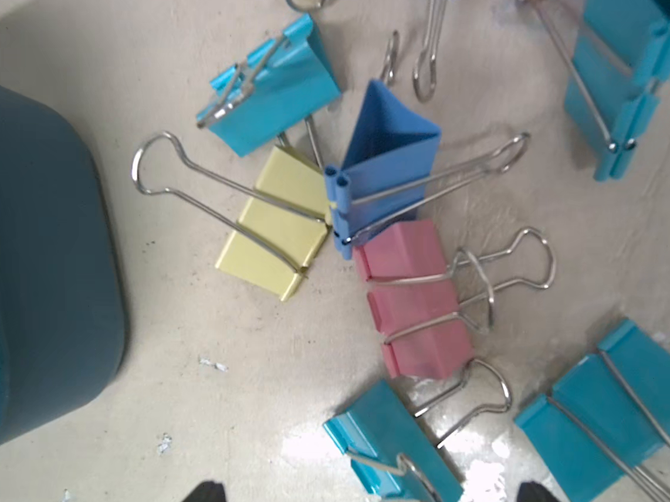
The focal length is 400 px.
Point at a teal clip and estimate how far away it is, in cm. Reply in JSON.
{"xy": [393, 460], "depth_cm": 14.0}
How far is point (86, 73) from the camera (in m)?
0.198
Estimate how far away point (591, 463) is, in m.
0.122
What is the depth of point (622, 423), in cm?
12.1
